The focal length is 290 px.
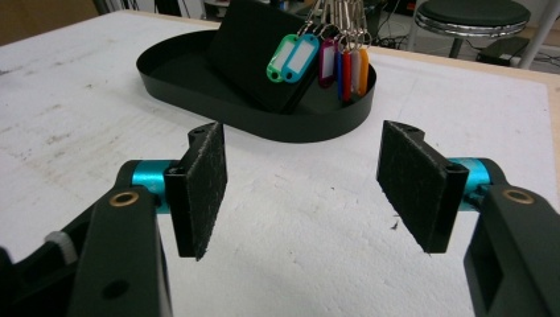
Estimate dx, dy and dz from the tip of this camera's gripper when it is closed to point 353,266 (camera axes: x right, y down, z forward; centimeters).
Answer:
(3.5, 5.7, 5.7)

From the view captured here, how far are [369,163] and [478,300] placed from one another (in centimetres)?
16.7

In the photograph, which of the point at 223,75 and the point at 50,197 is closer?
the point at 50,197

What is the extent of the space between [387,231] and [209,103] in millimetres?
196

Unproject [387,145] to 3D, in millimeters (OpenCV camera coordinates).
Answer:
(42, -5, 111)

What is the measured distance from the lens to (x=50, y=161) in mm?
260

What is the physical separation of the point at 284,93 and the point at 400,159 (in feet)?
0.63

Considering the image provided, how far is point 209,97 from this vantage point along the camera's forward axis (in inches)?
10.79

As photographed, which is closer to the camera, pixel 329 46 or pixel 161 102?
pixel 329 46

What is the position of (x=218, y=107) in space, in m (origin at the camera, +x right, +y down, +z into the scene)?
(-0.059, -0.048, 0.275)

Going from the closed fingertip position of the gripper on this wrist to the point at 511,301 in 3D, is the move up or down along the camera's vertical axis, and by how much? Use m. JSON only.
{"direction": "down", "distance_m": 0.022}

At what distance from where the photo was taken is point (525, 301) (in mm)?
52

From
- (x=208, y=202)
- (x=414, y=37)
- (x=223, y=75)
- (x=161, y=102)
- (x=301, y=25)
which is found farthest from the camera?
(x=414, y=37)

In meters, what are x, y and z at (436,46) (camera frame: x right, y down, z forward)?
(0.983, -0.698, 1.789)

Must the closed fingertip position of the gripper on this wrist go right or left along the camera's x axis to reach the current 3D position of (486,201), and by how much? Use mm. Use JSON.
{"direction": "right", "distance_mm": 44}

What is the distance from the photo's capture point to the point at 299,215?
0.653 ft

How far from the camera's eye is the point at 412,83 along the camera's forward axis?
1.077ft

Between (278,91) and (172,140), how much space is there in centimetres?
11.2

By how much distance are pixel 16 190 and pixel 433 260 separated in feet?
1.04

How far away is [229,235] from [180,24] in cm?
50.0

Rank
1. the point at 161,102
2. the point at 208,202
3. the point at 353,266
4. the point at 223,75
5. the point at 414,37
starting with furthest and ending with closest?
the point at 414,37 > the point at 223,75 > the point at 161,102 > the point at 353,266 > the point at 208,202

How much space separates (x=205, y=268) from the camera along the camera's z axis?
0.17 metres

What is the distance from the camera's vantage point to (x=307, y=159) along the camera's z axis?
9.55 inches

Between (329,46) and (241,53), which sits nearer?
(329,46)

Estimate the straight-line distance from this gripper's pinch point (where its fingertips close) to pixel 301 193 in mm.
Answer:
104

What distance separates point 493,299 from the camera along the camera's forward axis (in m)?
0.07

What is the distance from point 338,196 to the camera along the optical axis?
210mm
